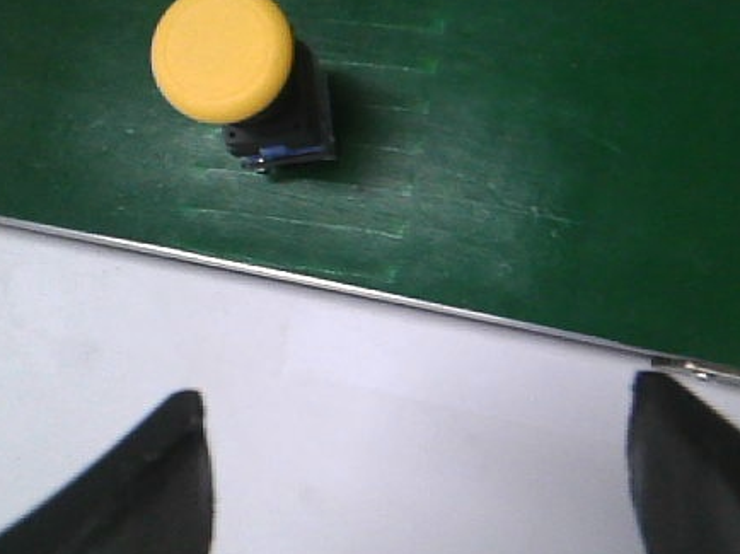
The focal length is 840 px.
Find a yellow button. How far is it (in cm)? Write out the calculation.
Pixel: (224, 41)
Edges: (171, 103), (273, 2)
Size in the image = √((273 − 171)² + (103 − 2)²) = 144 px
Actual size ≈ 3.8 cm
Depth = focal length × actual size ÷ size in the image = 840 × 3.8 ÷ 144 = 22.2 cm
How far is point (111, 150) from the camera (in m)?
0.300
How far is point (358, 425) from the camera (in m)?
0.344
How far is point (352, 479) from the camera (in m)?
0.341
